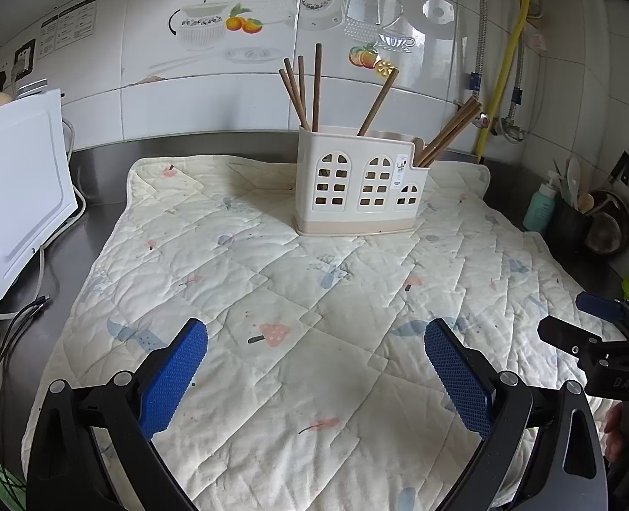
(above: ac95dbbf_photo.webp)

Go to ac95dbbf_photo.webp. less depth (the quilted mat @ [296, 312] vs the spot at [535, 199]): The quilted mat @ [296, 312].
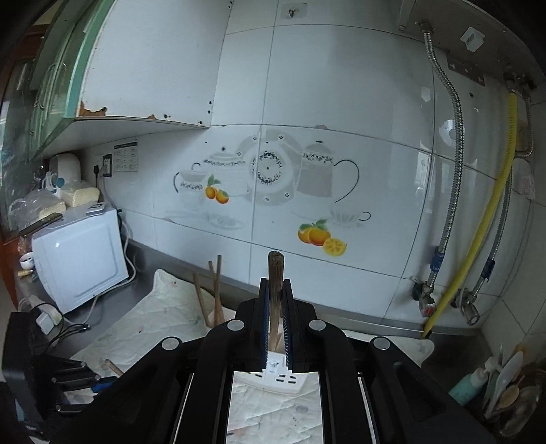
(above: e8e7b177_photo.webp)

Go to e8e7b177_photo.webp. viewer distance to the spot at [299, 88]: 13.0 inches.
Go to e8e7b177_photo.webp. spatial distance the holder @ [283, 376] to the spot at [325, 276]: 8.7 inches.
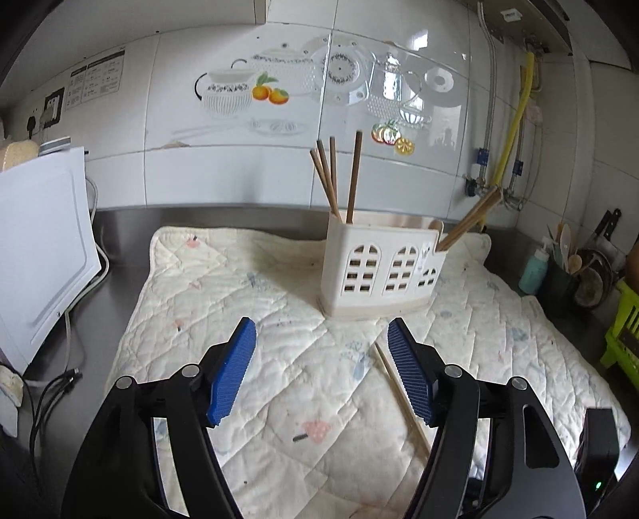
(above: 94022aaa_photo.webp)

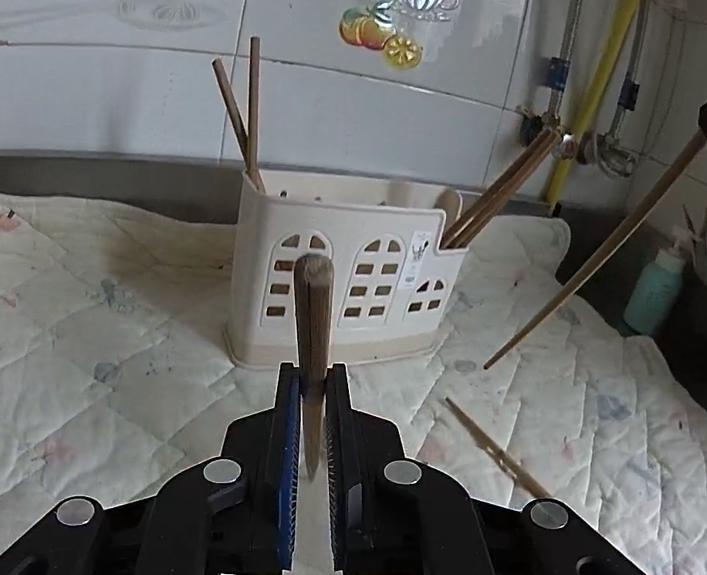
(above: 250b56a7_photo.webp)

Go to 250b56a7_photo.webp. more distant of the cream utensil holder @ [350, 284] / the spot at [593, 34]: The spot at [593, 34].
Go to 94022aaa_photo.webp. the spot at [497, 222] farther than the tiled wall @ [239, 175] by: 6.7 inches.
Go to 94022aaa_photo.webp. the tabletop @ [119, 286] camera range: 13.4 inches.
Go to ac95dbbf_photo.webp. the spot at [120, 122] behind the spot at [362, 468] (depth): 9.2 inches.
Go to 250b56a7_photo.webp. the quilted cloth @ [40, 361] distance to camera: 11.9 inches.
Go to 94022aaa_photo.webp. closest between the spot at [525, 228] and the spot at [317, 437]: The spot at [317, 437].
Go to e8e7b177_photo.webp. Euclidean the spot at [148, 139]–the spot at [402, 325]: 32.2 inches.
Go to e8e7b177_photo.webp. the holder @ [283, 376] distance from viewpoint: 12.0 inches.
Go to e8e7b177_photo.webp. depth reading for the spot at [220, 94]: 15.0 inches.
